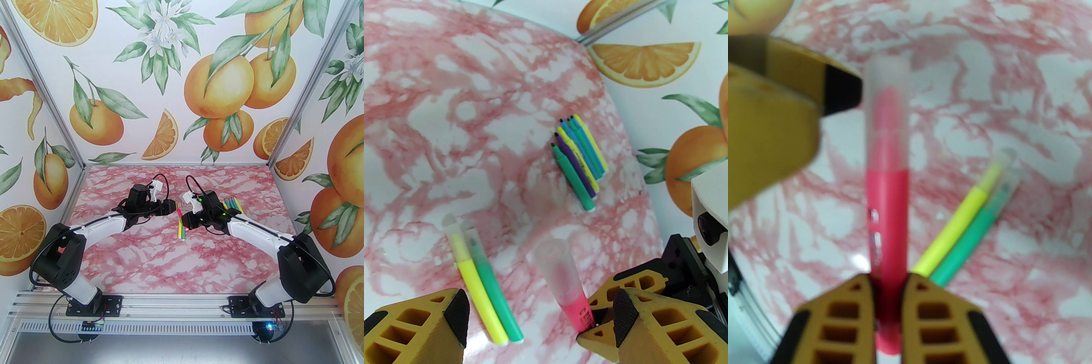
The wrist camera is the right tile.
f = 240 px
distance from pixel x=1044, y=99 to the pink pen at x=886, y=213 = 7.4 inches
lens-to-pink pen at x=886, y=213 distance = 2.9 inches
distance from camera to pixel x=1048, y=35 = 7.1 inches
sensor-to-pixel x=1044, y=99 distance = 7.1 inches
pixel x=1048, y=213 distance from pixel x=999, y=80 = 5.0 inches
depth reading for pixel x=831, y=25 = 12.5 inches
